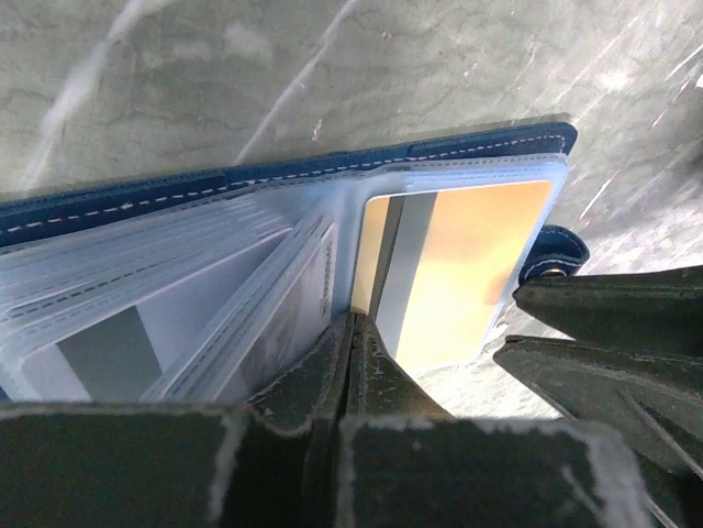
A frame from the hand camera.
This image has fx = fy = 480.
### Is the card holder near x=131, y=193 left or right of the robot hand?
left

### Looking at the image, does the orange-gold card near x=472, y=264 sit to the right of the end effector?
Yes.

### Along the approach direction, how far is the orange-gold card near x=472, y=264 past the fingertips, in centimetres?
1.3

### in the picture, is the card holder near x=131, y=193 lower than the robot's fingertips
No.

